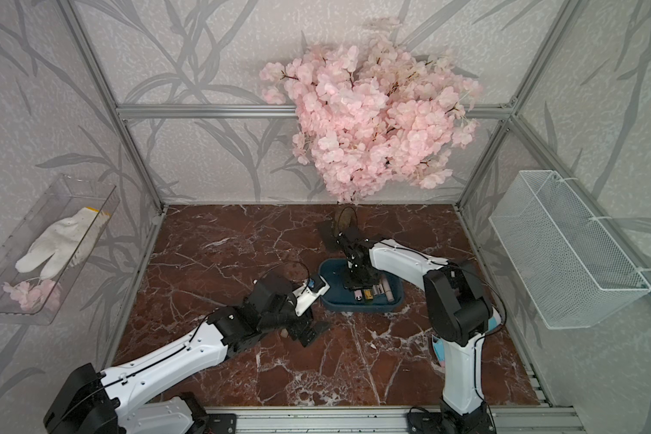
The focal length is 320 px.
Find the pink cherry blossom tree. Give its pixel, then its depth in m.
(377, 113), 0.618 m
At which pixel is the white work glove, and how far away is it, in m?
(62, 245), 0.683 m
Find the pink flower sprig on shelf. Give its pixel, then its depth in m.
(47, 297), 0.569 m
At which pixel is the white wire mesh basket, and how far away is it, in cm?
(581, 281), 61.6 cm
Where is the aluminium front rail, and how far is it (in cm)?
(536, 429), 76.8 cm
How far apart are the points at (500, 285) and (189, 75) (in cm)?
117.2
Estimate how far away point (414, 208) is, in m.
1.22
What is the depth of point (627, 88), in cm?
65.7
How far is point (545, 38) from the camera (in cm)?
82.4
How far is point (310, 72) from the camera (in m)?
0.67
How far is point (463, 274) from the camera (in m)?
0.56
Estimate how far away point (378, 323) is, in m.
0.92
